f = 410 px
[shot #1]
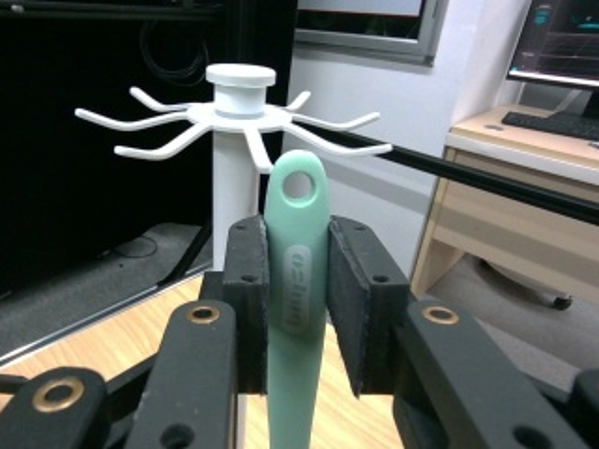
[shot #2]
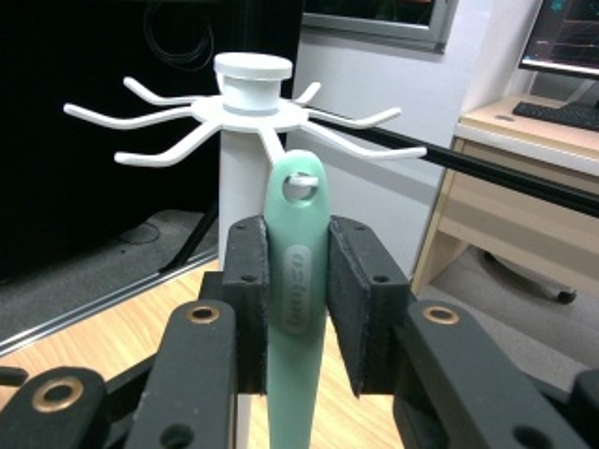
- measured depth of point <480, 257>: 200 cm
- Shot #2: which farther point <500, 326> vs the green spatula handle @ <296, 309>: point <500, 326>
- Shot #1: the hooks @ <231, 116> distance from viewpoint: 15 cm
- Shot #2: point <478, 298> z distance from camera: 173 cm
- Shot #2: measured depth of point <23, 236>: 131 cm
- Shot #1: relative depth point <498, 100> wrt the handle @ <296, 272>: 151 cm
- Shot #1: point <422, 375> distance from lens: 6 cm
